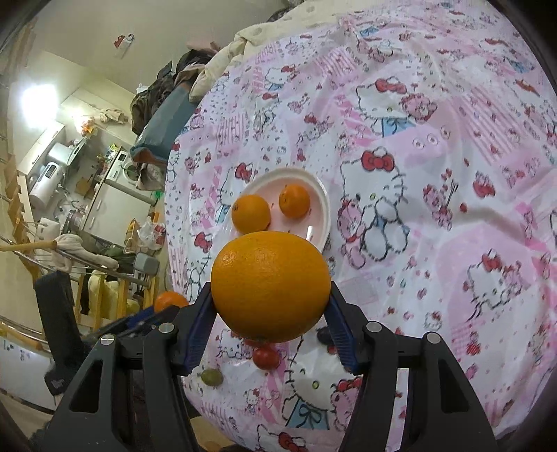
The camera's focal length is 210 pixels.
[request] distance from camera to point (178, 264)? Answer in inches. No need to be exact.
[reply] Maybe 20 in.
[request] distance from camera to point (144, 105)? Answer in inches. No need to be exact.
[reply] Maybe 28 in.
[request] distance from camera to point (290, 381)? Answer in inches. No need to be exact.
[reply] Maybe 8 in.
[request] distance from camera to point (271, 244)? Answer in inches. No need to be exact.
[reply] Maybe 4 in.
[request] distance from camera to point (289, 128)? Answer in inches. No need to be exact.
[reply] Maybe 15 in.
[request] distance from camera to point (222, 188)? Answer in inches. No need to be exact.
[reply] Maybe 18 in.
